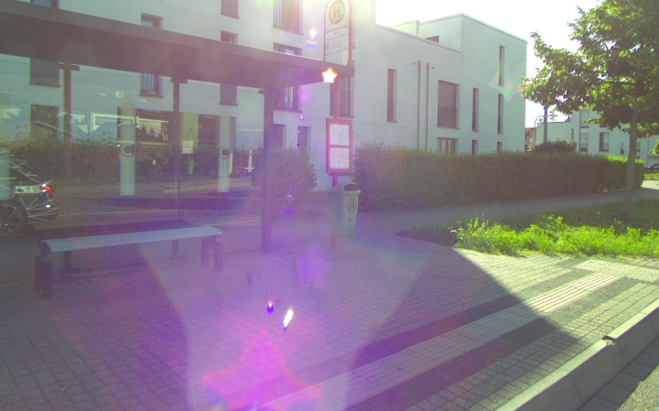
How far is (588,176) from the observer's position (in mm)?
21694

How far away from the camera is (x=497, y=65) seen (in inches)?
1136

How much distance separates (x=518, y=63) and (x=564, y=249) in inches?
1037

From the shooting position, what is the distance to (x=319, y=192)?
1608 centimetres

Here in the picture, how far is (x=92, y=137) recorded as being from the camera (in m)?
12.5

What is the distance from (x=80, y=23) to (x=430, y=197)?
11.5 meters

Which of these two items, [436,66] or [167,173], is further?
[436,66]

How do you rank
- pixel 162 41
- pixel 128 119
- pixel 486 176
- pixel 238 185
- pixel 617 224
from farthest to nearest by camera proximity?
pixel 486 176
pixel 617 224
pixel 238 185
pixel 128 119
pixel 162 41

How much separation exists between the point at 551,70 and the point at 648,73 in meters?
2.04

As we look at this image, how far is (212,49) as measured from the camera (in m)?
4.33

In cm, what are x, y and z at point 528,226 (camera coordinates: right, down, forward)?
(395, 39, 1006)

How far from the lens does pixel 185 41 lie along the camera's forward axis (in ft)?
13.1

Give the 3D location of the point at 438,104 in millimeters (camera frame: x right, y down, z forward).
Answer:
(5514, -4998, 24673)

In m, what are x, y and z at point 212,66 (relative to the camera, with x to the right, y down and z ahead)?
(-1.28, -1.46, 5.09)

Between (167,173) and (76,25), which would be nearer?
(76,25)

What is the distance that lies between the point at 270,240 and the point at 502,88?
26.0 meters

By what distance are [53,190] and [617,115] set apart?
1268 centimetres

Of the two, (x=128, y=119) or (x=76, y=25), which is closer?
(x=76, y=25)

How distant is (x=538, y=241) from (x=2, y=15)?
7.87m

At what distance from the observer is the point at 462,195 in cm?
1527

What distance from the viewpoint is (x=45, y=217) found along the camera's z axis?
23.3ft

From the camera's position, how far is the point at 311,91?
18.3 m

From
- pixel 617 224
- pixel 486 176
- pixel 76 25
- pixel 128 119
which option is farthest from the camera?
pixel 486 176
